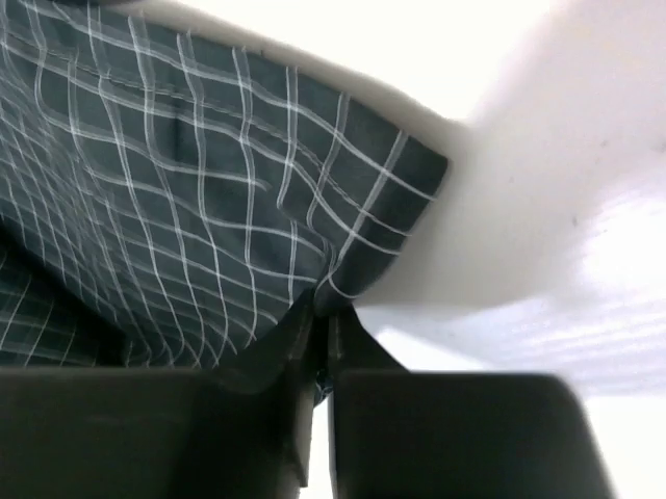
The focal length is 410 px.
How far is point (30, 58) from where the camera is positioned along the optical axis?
148 mm

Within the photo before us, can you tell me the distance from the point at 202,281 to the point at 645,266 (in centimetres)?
15.2

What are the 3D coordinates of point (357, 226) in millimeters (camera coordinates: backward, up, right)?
(-113, 6, 4)

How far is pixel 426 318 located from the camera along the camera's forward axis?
133 millimetres

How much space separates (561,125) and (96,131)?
0.153 m

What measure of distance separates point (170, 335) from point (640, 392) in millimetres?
205

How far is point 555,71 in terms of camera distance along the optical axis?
7.9 cm

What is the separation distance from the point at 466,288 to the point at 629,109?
59mm

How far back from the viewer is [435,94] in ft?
0.302

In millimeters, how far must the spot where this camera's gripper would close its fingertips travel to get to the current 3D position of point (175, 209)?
66

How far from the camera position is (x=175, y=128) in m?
0.132

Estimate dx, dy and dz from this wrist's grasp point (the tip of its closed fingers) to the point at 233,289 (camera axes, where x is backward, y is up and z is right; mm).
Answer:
(-16, 2, -38)

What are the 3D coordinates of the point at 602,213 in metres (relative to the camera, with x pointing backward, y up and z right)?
(-0.089, 0.007, 0.057)

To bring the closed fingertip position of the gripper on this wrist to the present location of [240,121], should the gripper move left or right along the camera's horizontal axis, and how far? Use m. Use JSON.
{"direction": "left", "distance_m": 0.024}

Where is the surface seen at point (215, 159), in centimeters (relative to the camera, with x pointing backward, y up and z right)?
(-13.2, 2.8, -4.1)

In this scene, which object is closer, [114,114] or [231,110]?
[231,110]

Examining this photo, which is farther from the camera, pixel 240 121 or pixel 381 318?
pixel 381 318

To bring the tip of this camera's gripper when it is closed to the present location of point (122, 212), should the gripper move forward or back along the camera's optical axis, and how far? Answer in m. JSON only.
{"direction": "forward", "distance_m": 0.021}

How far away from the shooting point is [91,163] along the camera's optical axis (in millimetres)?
161

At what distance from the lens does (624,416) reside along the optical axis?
0.116 m

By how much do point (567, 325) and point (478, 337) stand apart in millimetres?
26

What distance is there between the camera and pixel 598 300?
10.0 centimetres

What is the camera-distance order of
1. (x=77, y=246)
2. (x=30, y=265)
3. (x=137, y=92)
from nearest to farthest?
(x=137, y=92)
(x=77, y=246)
(x=30, y=265)

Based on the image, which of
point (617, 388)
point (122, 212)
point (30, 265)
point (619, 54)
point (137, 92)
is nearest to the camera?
point (619, 54)

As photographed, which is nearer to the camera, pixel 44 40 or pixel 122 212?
pixel 44 40

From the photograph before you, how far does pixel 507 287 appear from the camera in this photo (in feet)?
0.365

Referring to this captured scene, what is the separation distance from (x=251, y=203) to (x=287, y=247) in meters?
0.019
